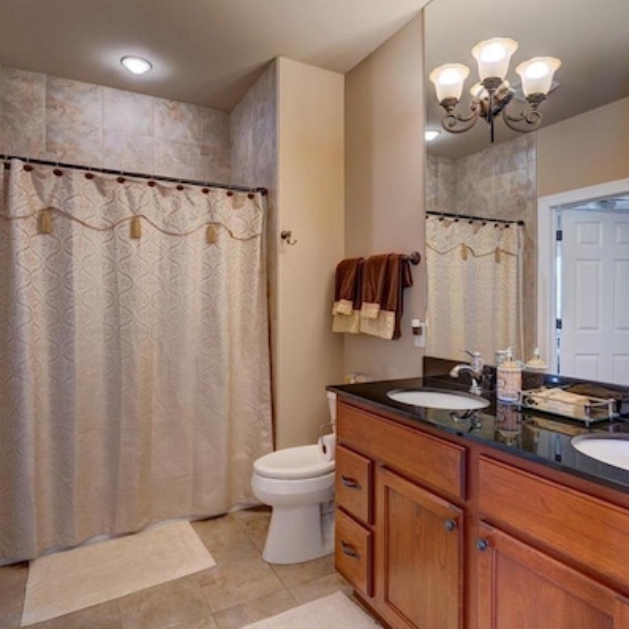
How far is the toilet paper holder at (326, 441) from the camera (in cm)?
221.1
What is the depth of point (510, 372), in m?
1.598
